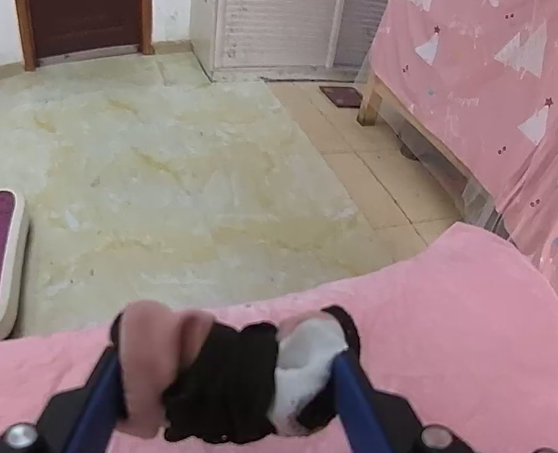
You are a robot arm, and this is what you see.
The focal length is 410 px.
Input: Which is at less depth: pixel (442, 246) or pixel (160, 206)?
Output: Pixel (442, 246).
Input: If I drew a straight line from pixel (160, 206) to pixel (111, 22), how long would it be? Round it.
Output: 1.7 metres.
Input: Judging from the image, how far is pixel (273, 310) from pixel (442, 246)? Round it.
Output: 0.2 metres.
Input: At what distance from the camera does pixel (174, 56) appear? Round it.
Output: 2.5 metres.
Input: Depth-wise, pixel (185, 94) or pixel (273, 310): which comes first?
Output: Pixel (273, 310).
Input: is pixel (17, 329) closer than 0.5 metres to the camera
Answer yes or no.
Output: No.
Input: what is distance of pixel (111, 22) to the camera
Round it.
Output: 2.3 metres.
